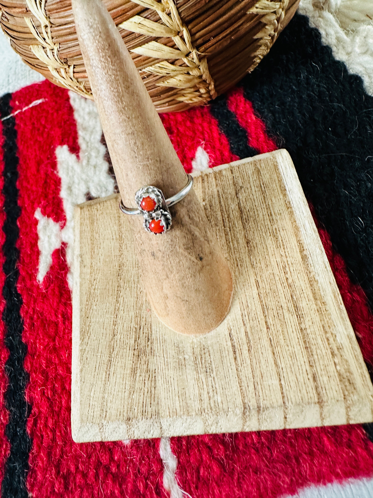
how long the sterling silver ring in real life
2.0 centimetres

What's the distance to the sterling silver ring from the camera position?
17.1 centimetres

